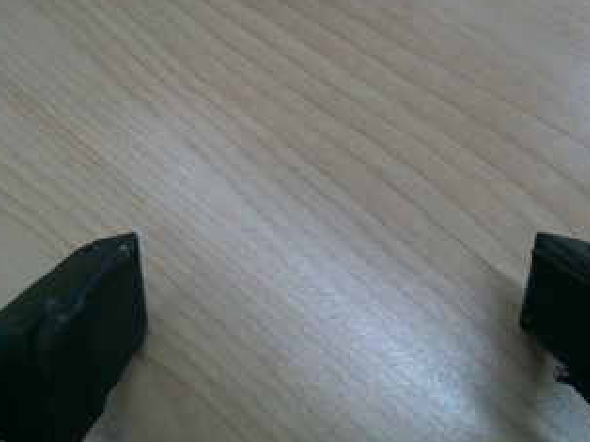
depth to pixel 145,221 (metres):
0.114
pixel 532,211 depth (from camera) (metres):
0.113
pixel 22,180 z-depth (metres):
0.121
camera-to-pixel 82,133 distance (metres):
0.129
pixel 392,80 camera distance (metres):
0.136
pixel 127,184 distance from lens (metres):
0.120
